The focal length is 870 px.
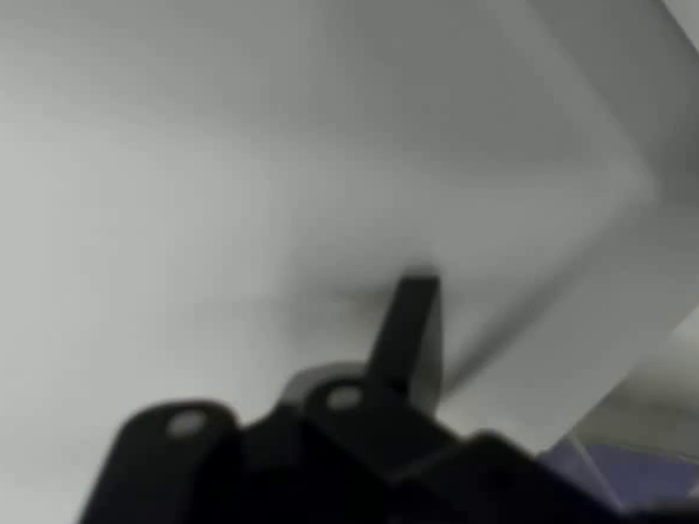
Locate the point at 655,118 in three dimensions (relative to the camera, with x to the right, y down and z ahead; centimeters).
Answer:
(5.6, -2.6, 15.2)

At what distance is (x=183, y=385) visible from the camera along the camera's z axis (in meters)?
0.162

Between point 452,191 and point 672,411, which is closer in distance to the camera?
point 452,191

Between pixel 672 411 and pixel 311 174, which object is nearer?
pixel 311 174

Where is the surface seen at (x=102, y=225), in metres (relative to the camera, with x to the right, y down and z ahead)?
(-0.040, -0.006, 0.155)

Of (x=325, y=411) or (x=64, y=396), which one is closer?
(x=325, y=411)

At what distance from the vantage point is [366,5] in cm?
14.9

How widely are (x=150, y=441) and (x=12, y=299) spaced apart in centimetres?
5.8

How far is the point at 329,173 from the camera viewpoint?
0.154 meters

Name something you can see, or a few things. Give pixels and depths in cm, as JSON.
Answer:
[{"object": "lid", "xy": [213, 173], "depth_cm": 15.3}]

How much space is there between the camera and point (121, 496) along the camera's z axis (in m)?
0.103

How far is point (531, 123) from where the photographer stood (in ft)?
0.504

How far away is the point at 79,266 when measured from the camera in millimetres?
156

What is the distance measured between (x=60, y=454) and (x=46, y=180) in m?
0.048

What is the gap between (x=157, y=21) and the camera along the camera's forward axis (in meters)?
0.148

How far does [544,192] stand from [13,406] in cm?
9.9

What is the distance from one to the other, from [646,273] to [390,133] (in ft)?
0.179

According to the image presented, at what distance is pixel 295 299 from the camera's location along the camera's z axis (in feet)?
0.520
